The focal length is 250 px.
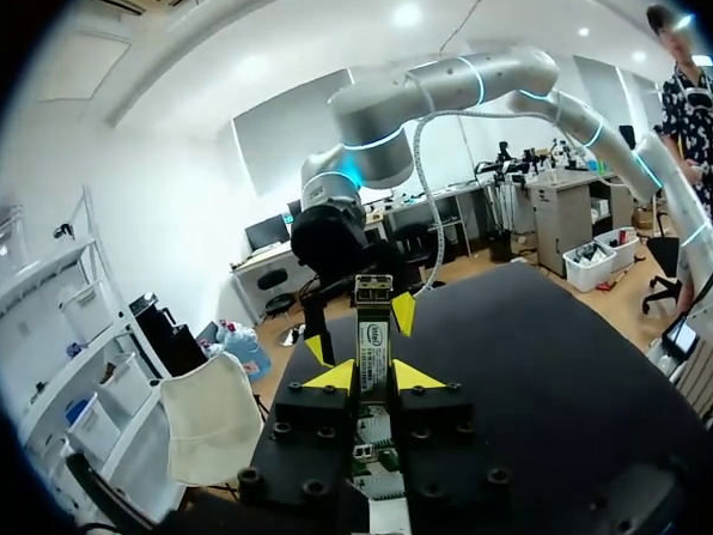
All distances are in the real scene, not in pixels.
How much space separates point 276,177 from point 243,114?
106.9 centimetres

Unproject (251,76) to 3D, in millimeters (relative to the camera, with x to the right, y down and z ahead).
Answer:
(-1252, -2192, 2091)

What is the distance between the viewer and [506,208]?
86.68 inches

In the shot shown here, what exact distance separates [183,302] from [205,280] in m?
0.400

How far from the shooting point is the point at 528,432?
0.715 feet

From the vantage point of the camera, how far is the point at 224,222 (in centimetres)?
277.0

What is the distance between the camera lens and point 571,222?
135.0 cm

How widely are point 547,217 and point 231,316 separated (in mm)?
3155

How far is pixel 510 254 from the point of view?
2.128 m

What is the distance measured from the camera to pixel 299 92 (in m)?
2.513

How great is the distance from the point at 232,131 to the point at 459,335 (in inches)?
140.57

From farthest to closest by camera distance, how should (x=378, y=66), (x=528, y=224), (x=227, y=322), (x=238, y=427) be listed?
(x=378, y=66) > (x=528, y=224) > (x=227, y=322) > (x=238, y=427)

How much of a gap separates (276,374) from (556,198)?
8.275 ft

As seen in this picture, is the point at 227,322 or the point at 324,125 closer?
the point at 227,322

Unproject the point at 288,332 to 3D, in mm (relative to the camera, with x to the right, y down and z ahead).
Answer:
(-696, 657, 2456)

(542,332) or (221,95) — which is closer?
(542,332)

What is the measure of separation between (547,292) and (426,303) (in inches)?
12.14

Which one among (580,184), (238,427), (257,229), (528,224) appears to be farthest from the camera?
(257,229)

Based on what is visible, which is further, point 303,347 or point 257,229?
point 257,229

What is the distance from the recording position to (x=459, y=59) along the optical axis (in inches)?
10.92

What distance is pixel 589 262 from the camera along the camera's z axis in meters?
1.205

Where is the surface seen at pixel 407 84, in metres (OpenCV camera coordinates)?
(0.067, -0.260, 0.283)

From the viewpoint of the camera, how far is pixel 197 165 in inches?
94.94
